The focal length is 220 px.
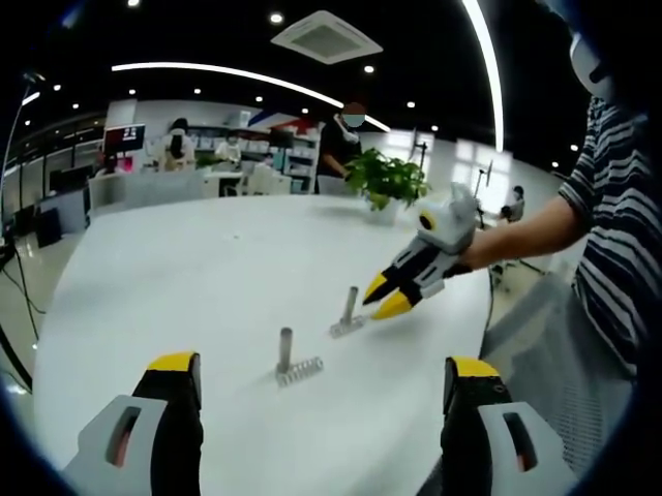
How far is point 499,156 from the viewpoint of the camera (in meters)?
3.094

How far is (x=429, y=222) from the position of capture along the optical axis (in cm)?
24.6

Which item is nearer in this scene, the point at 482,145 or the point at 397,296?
the point at 397,296

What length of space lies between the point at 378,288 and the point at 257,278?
0.215 metres

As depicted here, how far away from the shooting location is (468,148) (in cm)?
354.6

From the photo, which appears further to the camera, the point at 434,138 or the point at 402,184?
the point at 434,138

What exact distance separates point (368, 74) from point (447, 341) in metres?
4.455

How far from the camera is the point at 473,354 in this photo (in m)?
0.251

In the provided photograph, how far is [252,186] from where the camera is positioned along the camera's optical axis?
271.2cm

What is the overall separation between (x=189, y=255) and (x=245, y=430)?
388 mm

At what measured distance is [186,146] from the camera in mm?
1930

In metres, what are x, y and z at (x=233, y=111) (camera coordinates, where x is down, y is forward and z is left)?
(-3.291, 3.826, 2.147)

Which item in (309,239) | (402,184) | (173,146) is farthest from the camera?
(173,146)

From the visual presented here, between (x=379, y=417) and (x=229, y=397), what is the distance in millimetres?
146

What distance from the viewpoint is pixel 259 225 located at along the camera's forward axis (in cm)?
66.7

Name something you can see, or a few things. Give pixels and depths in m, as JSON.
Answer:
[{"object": "potted plant", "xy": [388, 181], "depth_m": 0.876}, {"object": "pins", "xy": [284, 350], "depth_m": 0.195}]

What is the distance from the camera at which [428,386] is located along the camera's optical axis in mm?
202

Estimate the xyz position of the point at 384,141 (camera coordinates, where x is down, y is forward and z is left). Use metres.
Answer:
(-2.933, 4.901, -1.431)
